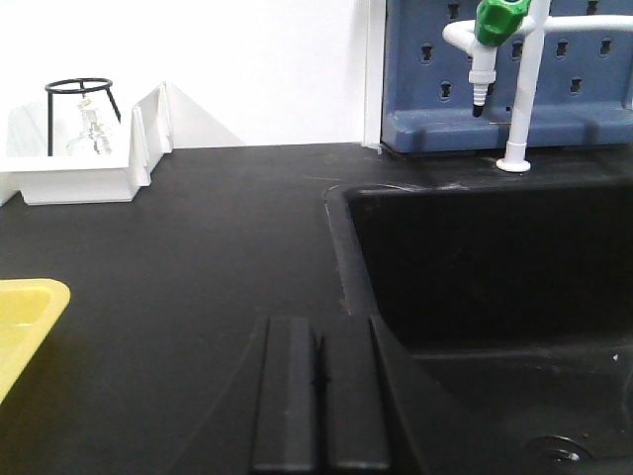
So how far away from us is the black sink at pixel 495,268 in this picture (cm)? 70.3
Where in the image can you see a green knob? 499,20
